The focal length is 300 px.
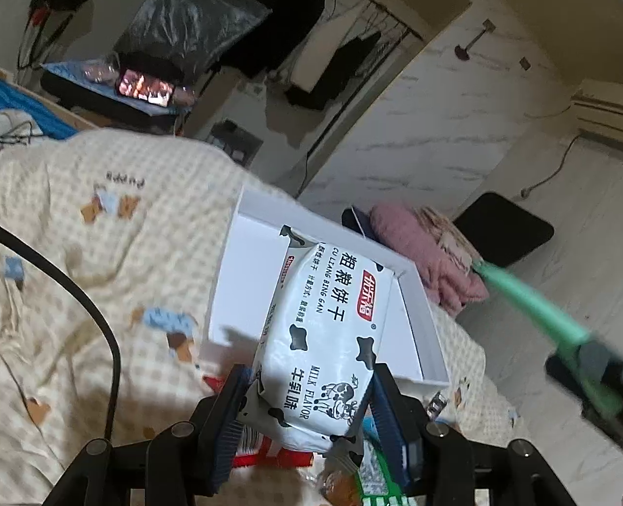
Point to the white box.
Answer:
[435,378]

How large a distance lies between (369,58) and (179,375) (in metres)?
1.558

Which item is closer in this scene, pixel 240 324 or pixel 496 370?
pixel 240 324

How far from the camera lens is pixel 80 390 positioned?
0.149 meters

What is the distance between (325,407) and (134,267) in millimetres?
243

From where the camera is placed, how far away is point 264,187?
1.265 feet

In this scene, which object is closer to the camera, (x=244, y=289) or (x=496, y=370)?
(x=244, y=289)

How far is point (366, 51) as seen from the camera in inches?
48.61

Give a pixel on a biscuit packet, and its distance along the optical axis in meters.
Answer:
(317,348), 0.106 meters

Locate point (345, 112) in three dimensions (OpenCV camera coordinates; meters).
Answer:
(0.182, -0.764, 1.502)

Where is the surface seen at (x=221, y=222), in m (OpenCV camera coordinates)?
(-0.098, -0.035, 0.320)

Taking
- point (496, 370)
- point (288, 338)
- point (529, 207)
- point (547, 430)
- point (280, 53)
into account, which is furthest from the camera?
point (280, 53)

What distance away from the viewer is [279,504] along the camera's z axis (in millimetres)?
149

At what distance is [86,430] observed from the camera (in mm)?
129

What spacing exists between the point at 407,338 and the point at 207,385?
10.11 inches

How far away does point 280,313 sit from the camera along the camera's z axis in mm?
110

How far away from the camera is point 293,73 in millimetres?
1177

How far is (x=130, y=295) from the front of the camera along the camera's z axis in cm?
24.1

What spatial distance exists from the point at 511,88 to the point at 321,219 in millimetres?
1483
